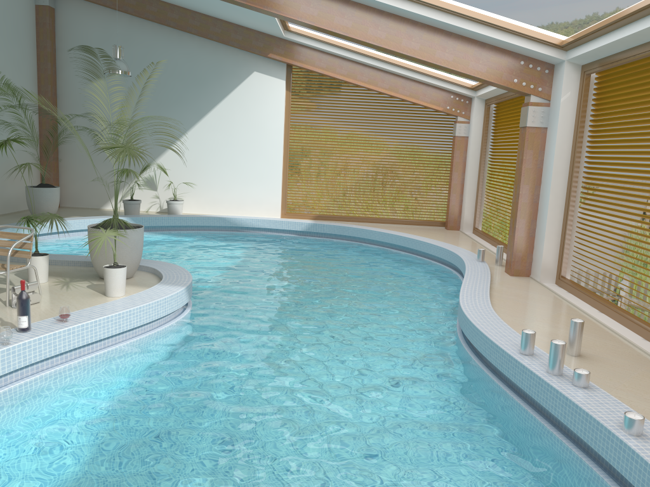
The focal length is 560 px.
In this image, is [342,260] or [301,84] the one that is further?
[301,84]

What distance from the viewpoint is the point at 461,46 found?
7891 mm

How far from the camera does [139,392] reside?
444 centimetres

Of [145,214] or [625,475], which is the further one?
[145,214]

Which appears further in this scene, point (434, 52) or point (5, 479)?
point (434, 52)

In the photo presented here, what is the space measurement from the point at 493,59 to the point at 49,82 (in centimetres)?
1017

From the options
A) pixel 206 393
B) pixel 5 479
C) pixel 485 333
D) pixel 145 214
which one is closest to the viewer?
pixel 5 479

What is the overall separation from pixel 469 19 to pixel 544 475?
19.4 ft

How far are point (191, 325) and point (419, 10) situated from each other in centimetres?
501

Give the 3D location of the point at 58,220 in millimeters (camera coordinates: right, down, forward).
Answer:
(-3018, -255, 6380)

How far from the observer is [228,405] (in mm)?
4307

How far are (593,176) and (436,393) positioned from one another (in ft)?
44.0

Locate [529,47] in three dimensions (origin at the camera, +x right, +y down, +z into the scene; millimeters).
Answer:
(2730, -2620, 7506)

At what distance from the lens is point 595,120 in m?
7.54

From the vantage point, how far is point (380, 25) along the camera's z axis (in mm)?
7875

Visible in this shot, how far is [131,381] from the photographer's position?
4.65 m

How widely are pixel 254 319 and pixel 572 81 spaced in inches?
207

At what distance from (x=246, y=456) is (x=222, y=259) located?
21.2 ft

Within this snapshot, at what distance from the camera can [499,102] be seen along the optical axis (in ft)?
39.8

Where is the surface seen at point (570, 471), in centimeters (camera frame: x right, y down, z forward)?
(159, 147, 364)

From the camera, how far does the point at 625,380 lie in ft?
14.9

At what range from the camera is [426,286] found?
8.55 metres

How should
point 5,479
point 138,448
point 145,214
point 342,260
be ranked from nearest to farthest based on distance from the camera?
point 5,479, point 138,448, point 342,260, point 145,214
